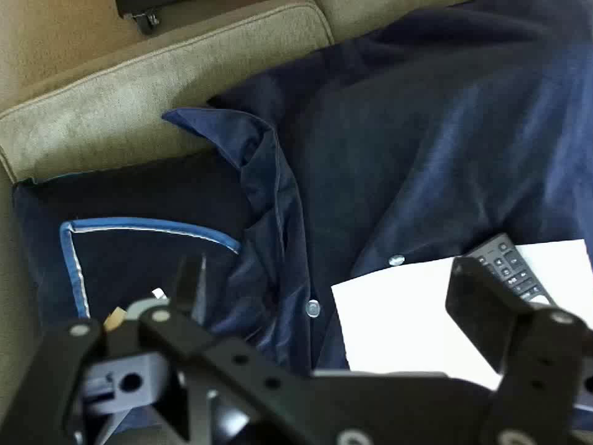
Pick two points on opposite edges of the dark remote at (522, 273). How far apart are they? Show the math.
True size ≈ 8.8 cm
Edges: (482, 243), (549, 294)
Size in the image = √((549 − 482)² + (294 − 243)²) = 84 px
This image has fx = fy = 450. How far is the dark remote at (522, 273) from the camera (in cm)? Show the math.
Distance from the camera = focal length × true size ÷ size in the image = 450 × 8.8 ÷ 84 = 47.1 cm
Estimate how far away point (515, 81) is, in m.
0.50
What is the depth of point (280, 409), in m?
0.08
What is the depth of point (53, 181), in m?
0.71
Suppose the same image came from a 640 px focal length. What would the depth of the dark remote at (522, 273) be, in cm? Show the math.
Distance from the camera = focal length × true size ÷ size in the image = 640 × 8.8 ÷ 84 = 67.0 cm
